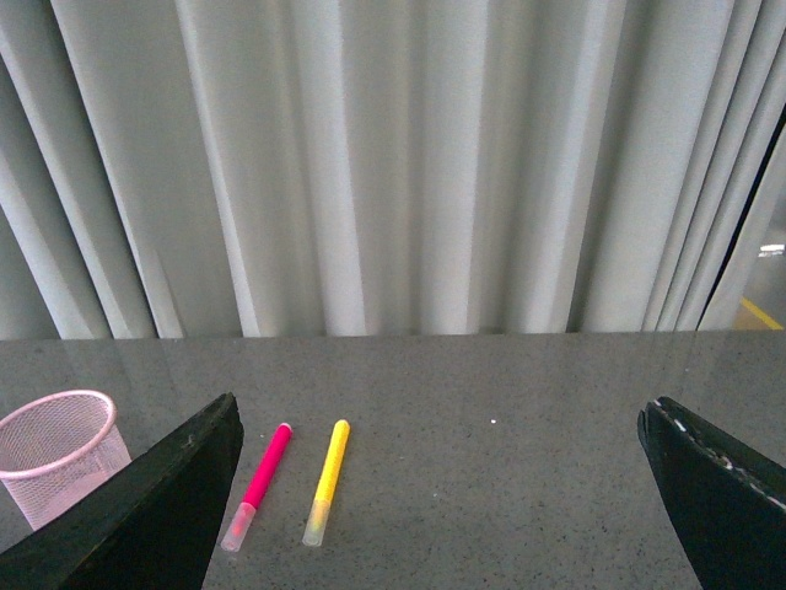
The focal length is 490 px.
### left/right + up/down from the tool axis to the pink pen located at (x=233, y=540)
Give it in centimeters. Round it. Return JSON. Count right and up as positive.
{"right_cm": -14, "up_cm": -29}

### how far is the pink pen located at (x=233, y=540) in front of gripper along the direction its pointing
Give it in centimeters. Round it. Return JSON.
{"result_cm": 16}

